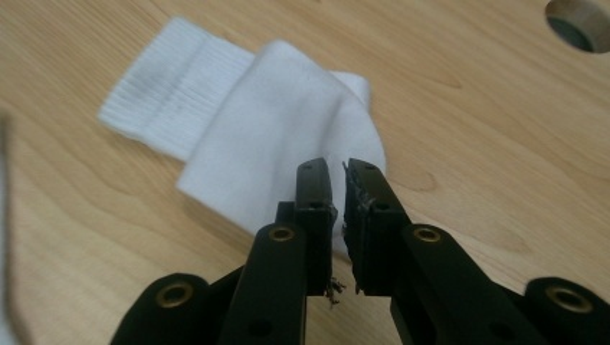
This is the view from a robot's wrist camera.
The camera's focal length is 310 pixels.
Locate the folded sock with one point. column 265, row 137
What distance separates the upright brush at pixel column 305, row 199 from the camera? I can't spot any upright brush.
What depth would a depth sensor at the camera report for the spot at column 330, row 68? ~17.2 centimeters
